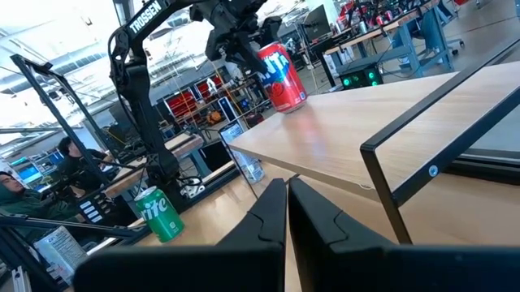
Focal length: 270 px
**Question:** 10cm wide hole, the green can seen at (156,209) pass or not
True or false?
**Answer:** true

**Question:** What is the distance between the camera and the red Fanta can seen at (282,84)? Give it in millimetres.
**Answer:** 468mm

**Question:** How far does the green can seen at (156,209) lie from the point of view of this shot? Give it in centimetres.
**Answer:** 57.2cm

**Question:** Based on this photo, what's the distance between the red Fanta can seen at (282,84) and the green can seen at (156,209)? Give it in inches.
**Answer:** 14.8in

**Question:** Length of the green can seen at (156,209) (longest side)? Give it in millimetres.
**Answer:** 123mm

